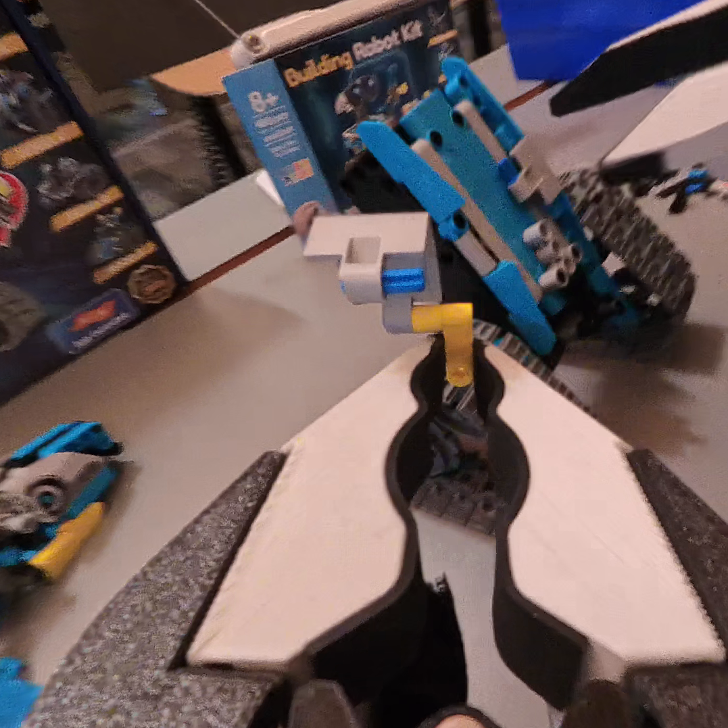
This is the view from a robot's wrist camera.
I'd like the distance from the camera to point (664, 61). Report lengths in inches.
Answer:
6.5 in from the camera.
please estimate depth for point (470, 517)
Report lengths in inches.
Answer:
Maybe 8.8 in.
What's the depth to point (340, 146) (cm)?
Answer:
Looks like 43.8 cm.
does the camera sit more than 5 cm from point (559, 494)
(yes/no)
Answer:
yes
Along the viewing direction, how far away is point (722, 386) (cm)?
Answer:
I'd estimate 22.7 cm.
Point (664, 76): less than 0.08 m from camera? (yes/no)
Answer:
no
